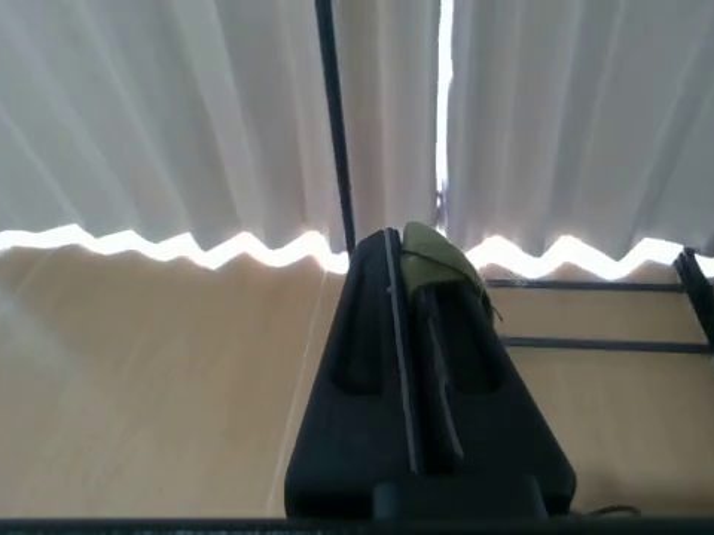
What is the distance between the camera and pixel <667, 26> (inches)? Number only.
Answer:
30.6
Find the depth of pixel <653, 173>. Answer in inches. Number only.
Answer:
37.5
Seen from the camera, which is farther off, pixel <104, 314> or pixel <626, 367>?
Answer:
pixel <104, 314>
